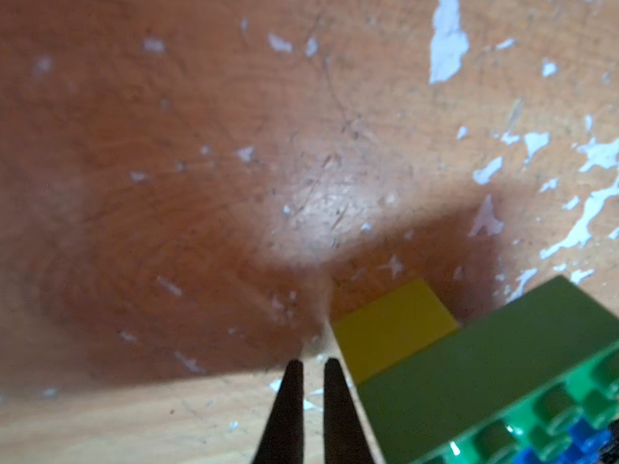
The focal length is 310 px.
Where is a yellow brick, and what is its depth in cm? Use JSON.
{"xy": [391, 329], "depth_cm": 9.2}
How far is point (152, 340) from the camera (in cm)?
8.0
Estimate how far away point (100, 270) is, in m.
0.067
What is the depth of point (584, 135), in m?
0.094
